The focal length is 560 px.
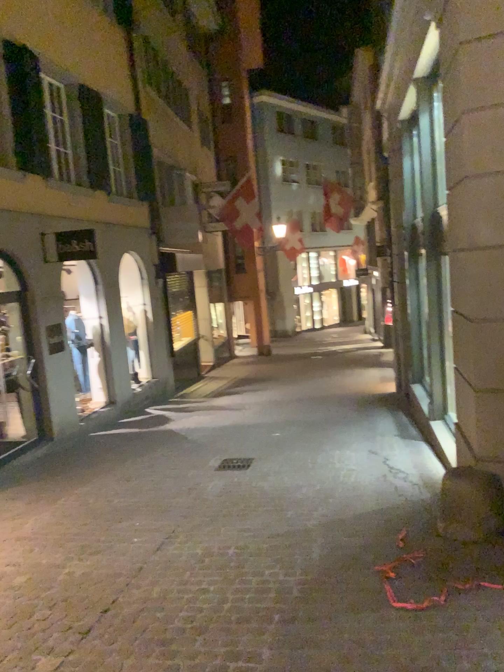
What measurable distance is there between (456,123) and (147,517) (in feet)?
12.4

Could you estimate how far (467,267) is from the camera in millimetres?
3574

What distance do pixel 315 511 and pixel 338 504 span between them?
24 cm

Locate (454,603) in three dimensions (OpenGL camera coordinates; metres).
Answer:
(1.05, -1.42, -2.87)

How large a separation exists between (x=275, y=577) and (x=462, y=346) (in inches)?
74.9

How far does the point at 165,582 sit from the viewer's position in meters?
3.48

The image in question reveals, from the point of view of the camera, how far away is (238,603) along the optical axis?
10.3 ft

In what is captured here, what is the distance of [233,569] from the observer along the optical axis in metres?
3.57

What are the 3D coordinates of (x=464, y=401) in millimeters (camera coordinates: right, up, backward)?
(1434, -490, -3742)

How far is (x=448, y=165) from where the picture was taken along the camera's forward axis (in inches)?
148

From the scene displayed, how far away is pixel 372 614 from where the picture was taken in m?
2.87

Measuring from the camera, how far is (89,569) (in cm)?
376

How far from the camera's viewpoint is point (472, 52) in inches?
136

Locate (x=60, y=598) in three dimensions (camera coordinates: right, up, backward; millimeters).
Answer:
(-1157, -1639, -3389)

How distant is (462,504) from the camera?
3645mm
